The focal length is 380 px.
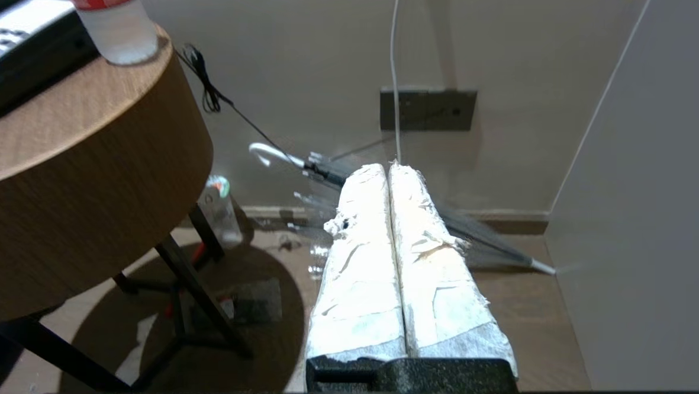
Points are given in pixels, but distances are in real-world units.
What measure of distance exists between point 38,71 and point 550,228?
0.99 meters

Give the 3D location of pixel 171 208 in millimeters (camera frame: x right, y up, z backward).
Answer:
(-208, -13, -448)

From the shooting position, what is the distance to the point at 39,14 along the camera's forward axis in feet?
1.39

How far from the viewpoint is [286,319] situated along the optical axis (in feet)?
2.78

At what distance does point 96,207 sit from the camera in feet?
1.20

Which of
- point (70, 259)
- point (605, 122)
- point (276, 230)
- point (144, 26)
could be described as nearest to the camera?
point (70, 259)

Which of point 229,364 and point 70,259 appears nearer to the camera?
point 70,259

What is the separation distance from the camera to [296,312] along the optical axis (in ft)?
2.81

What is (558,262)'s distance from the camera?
860 mm

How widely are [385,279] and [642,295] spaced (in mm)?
668

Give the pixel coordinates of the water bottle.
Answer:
(118, 32)

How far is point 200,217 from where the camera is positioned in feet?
2.83

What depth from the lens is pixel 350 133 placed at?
0.78 m

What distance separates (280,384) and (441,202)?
53.9 cm

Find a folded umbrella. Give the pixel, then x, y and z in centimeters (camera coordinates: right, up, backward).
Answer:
(482, 232), at (29.8, -8.0, -84.5)

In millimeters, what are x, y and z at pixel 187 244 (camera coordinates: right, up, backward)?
(-431, -126, -1017)

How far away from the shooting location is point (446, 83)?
0.68 meters

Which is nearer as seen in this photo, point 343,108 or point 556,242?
point 343,108

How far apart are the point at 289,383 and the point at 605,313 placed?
0.60m
